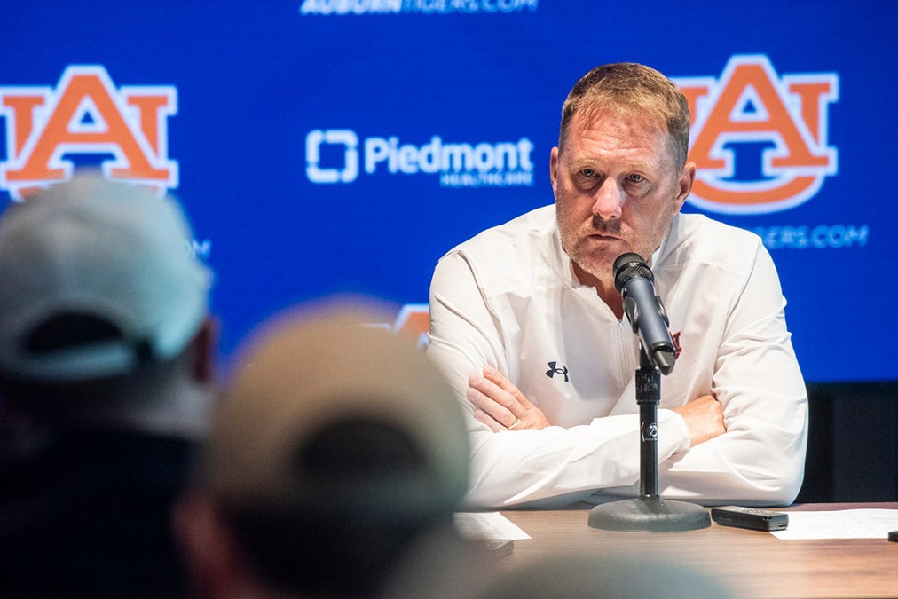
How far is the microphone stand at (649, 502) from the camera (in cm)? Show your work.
Edges: (645, 354), (591, 527)
True size across the view ~ 35.2 cm
Size in the image = sqrt((645 - 591)**2 + (527 - 354)**2) = 181 px
Focal length ~ 2220 px
Distance from the camera = focal length * true size / size in the image = 2220 * 35.2 / 181 = 431.7 cm
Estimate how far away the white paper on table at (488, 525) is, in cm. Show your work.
Edges: (455, 516), (530, 538)
True size across the view ~ 15.1 cm
Size in the image = sqrt((530 - 455)**2 + (538 - 516)**2) = 78 px
Distance from the camera = focal length * true size / size in the image = 2220 * 15.1 / 78 = 429.8 cm
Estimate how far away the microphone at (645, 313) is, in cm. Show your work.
Edges: (624, 253), (668, 375)
True size across the view ~ 23.9 cm
Size in the image = sqrt((668 - 624)**2 + (375 - 253)**2) = 130 px
Distance from the camera = focal length * true size / size in the image = 2220 * 23.9 / 130 = 408.1 cm
